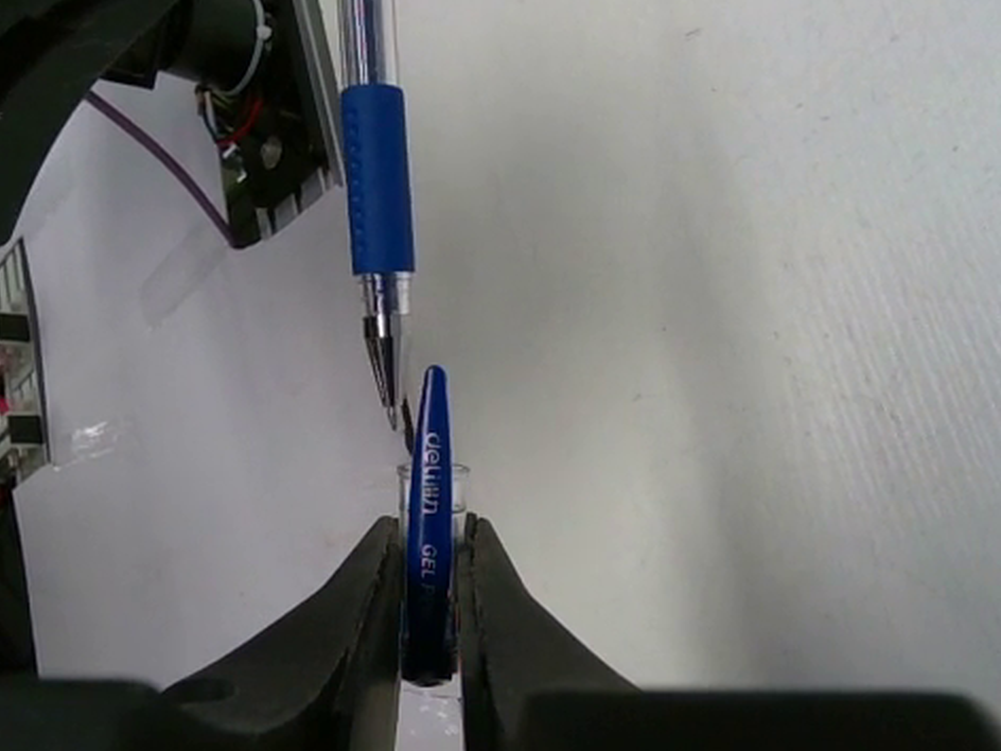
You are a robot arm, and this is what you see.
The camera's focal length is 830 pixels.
Prompt: Figure out the length of the blue grip at column 374, row 109. Give it in mm.
Response: 29 mm

